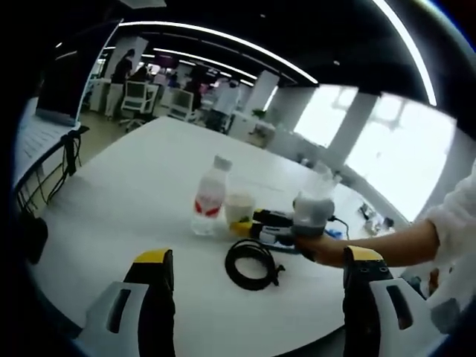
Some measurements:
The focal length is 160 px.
<question>Does the bottle at pixel x=212, y=187 come in narrower than 1.4 inches? Reply YES or NO.</question>
<answer>NO</answer>
<question>If the bottle at pixel x=212, y=187 had to go to where the white paper cup at pixel x=239, y=204 is, what would the move be in the camera's left/right, up/down and forward/back directions?</question>
<answer>Right 1.6 inches / down 1.4 inches / forward 2.4 inches</answer>
